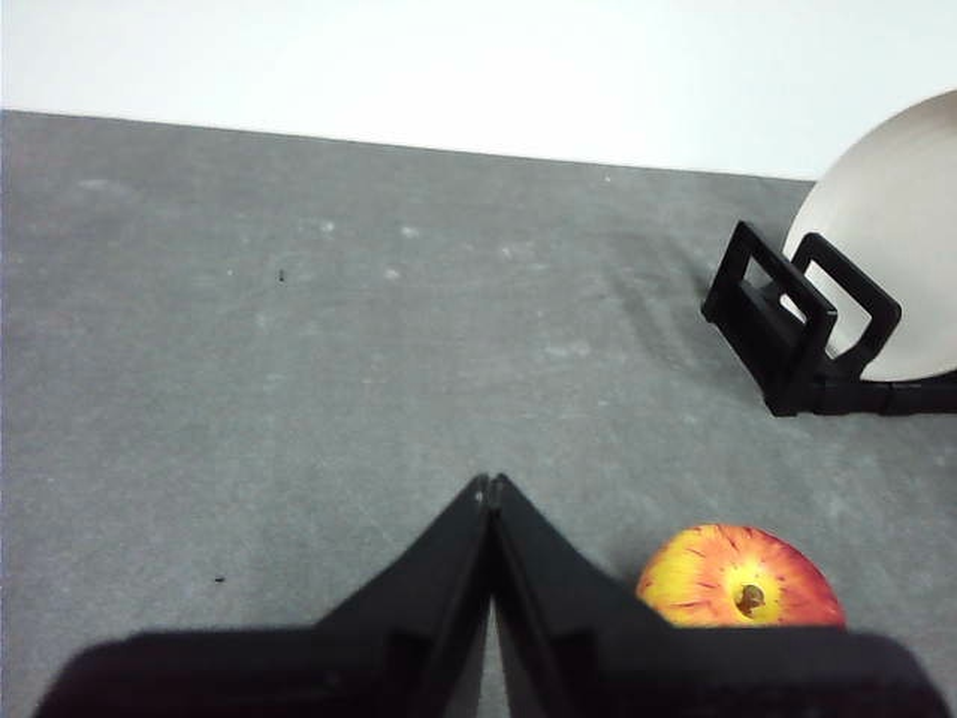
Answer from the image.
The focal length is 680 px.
- TCP to the apple, side/vertical/depth components?
[a] right 0.09 m / up 0.09 m / forward 0.09 m
[b] right 0.09 m / down 0.09 m / forward 0.09 m
[c] left 0.09 m / down 0.09 m / forward 0.09 m
[d] left 0.09 m / up 0.09 m / forward 0.09 m
- [b]
